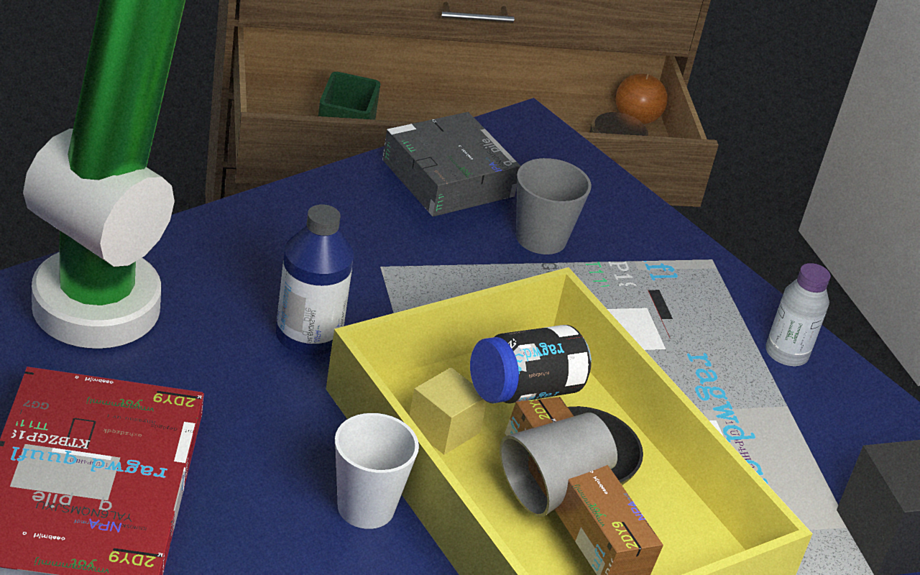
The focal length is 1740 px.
Input: Can you tell me whether the block at (x=448, y=410) or the box at (x=451, y=163) is closer to the camera?
Output: the block
Input: Distance of the cup at (x=548, y=203) from camera < 0.8 meters?
Output: nope
Input: whether point (x=539, y=240) is farther from the viewer than point (x=872, y=49)
Output: nope
Input: Tell me how much more distant point (x=800, y=126) is than the bottle at (x=314, y=284).
Output: 1.83 meters
Input: What is the distance between the camera and point (x=633, y=124)?
Output: 2.57 meters
Input: how far apart the cup at (x=548, y=203) and point (x=660, y=501)
Output: 0.36 meters
Input: Can you estimate how far the block at (x=448, y=410) is from the box at (x=451, y=163)?
Output: 0.40 meters
